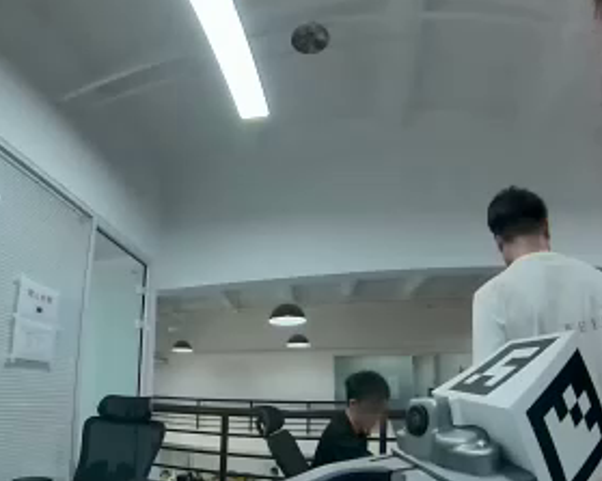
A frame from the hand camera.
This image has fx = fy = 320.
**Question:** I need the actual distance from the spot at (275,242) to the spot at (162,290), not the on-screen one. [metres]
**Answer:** 1.14

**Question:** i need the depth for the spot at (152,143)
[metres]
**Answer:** 3.16

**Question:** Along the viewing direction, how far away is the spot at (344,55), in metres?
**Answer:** 2.73

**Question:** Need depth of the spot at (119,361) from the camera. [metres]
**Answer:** 2.12

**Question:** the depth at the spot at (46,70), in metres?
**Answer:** 1.75

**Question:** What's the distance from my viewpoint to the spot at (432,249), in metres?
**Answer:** 2.91

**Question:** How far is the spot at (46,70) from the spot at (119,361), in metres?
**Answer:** 2.24

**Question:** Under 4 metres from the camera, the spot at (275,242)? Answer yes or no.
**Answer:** Yes

